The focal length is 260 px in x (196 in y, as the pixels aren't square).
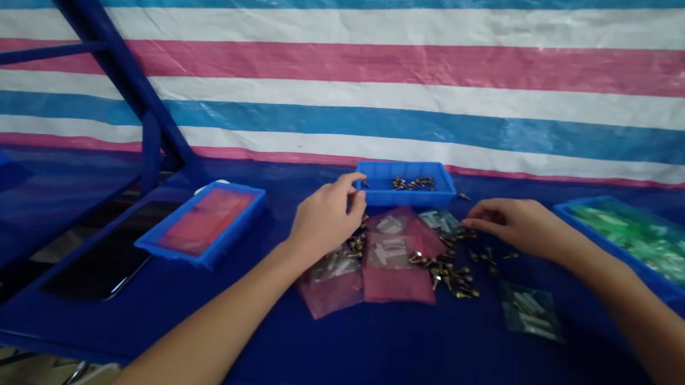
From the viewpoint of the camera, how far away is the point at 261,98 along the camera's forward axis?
0.423 meters

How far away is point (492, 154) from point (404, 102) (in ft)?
0.656

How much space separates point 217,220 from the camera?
36.6 cm

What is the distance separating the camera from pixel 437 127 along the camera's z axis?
440 millimetres

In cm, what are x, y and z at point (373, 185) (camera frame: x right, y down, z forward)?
(5.7, -2.0, 47.8)

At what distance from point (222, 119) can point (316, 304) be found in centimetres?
42.3

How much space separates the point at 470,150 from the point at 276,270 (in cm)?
40.3

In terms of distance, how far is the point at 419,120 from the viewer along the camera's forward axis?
434 mm

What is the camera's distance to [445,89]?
38.3cm

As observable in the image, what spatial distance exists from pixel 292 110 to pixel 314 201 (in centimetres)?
25.8

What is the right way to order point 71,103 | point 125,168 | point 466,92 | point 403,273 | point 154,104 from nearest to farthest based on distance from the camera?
point 403,273, point 466,92, point 154,104, point 71,103, point 125,168

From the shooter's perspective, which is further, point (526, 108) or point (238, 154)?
point (238, 154)

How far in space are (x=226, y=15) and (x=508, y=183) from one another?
0.602m

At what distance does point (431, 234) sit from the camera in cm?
37.3

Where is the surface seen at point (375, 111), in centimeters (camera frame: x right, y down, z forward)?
(5.9, -19.0, 43.1)

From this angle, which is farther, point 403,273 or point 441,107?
point 441,107

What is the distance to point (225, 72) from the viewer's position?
15.33 inches

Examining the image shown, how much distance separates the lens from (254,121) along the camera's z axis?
1.517 ft

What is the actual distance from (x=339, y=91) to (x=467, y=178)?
12.92 inches

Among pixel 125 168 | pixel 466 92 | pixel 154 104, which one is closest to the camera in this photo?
pixel 466 92

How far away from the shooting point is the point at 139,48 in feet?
1.186

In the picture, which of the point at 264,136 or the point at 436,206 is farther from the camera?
the point at 264,136

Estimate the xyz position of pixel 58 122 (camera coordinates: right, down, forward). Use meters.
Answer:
(-0.642, -0.209, 0.544)
